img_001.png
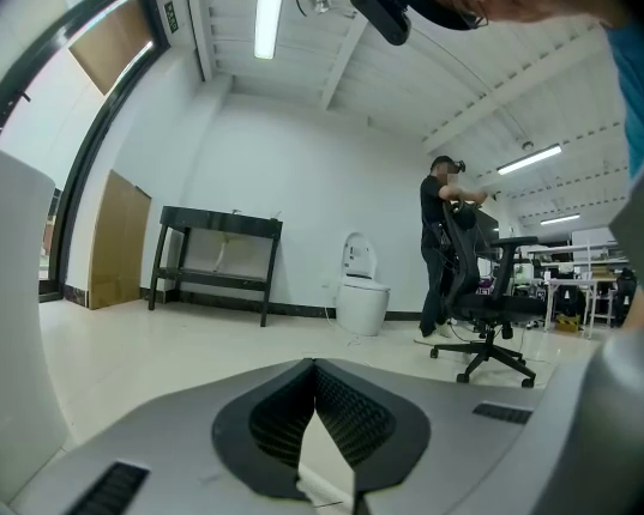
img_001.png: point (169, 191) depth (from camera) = 1.4 m
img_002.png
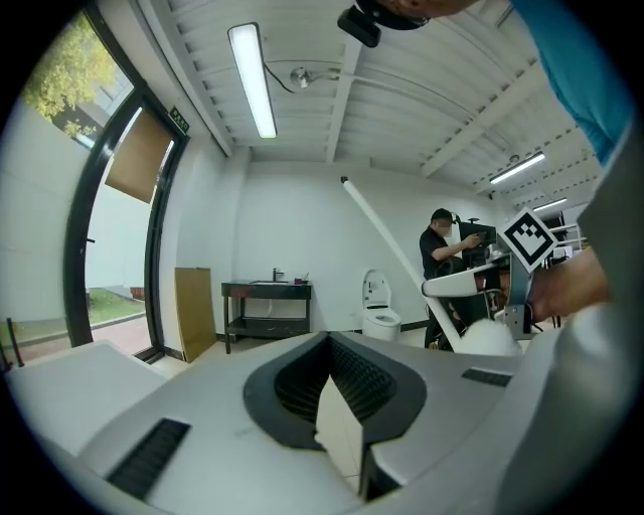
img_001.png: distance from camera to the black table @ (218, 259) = 1.7 m
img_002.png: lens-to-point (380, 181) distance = 2.4 m
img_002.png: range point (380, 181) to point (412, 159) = 0.8 m
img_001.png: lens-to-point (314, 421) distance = 0.4 m
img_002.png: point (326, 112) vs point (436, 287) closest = Point (436, 287)
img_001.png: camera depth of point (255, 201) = 1.9 m
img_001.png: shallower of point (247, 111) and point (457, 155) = Point (247, 111)
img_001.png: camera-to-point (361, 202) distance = 2.2 m
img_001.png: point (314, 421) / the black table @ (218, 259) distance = 1.7 m
